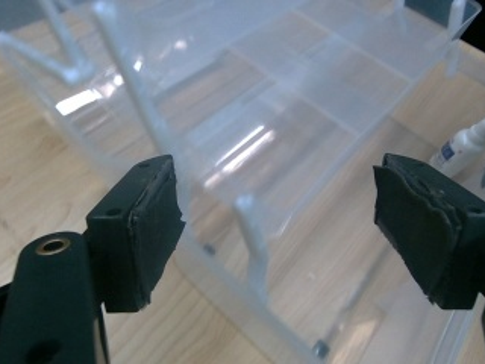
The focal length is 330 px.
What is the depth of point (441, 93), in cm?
45.3
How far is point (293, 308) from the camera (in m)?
0.27
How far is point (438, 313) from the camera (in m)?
0.28
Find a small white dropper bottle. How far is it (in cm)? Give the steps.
Position in the image: (466, 146)
Endpoints: (458, 133), (480, 154)
Size in the image = √((480 - 458)² + (154 - 133)²) = 30 px
Actual size ≈ 3.0 cm
Depth = focal length · actual size / size in the image = 330 · 3.0 / 30 = 33.0 cm
